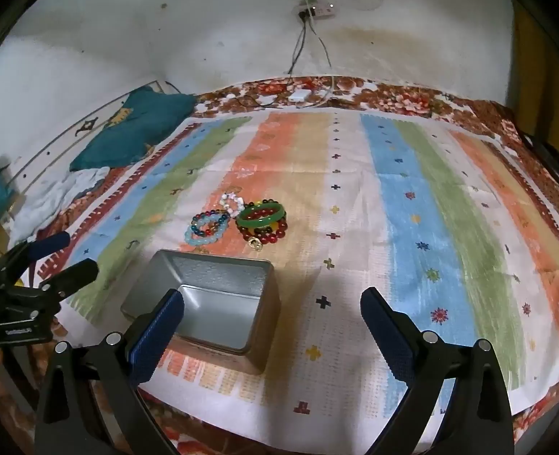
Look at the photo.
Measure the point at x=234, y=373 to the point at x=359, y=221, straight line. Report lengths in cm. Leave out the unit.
26.5

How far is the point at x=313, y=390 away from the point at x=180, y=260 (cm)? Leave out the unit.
19.7

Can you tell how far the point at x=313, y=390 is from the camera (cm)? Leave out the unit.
15.7

